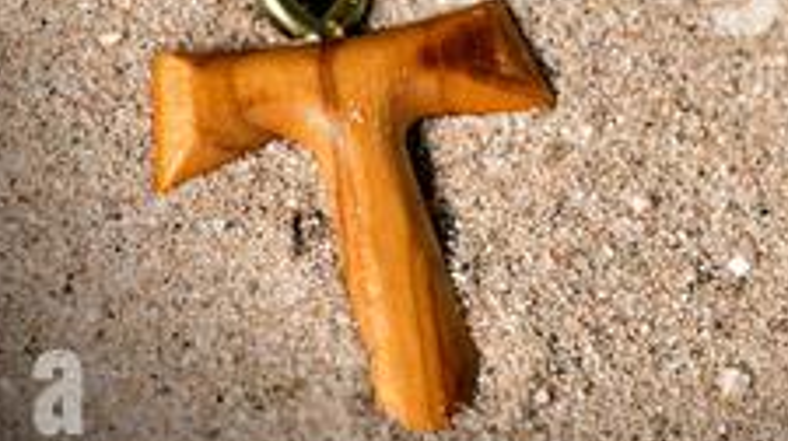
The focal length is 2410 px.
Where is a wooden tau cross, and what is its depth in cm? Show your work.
Location: (362, 169)
Opposite edges: (302, 47), (467, 397)
Apparent size = sqrt((467 - 302)**2 + (397 - 47)**2) = 387 px
Physical size ~ 2.3 cm
Distance = focal length * physical size / apparent size = 2410 * 2.3 / 387 = 14.3 cm
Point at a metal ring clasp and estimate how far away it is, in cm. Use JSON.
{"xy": [306, 5], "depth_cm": 14.5}
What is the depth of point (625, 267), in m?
0.145
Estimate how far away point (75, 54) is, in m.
0.146
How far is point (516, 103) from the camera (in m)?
0.145
